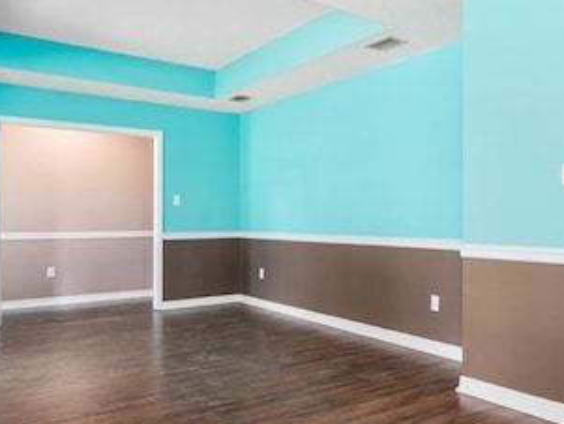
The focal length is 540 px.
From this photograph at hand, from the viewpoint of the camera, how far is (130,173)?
24.6 ft

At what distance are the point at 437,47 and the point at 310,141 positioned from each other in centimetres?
184

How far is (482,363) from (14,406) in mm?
2695

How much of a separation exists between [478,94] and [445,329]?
1854mm

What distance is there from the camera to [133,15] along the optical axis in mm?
4400

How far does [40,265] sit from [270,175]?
9.99 ft

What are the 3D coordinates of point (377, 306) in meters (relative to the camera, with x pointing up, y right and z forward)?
(-0.83, 0.86, 4.65)

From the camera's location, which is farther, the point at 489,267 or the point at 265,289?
the point at 265,289

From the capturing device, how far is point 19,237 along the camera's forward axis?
687cm

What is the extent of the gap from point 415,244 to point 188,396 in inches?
82.8

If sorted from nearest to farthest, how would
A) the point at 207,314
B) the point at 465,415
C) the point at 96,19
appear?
the point at 465,415, the point at 96,19, the point at 207,314

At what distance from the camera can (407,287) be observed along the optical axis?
4.36 m

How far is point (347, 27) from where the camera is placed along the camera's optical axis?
4.00 m

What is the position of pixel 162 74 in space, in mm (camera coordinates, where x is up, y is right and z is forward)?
(1404, -1178, 5712)

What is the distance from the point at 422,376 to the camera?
11.5 ft

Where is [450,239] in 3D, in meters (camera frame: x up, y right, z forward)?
(-0.21, 1.32, 4.01)

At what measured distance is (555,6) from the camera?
8.71ft

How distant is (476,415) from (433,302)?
1409mm

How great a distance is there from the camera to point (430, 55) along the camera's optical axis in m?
4.19

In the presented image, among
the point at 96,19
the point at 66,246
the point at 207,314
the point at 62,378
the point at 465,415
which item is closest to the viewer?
the point at 465,415

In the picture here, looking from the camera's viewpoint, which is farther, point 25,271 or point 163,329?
point 25,271

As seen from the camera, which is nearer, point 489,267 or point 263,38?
point 489,267

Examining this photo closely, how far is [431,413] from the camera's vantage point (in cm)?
282
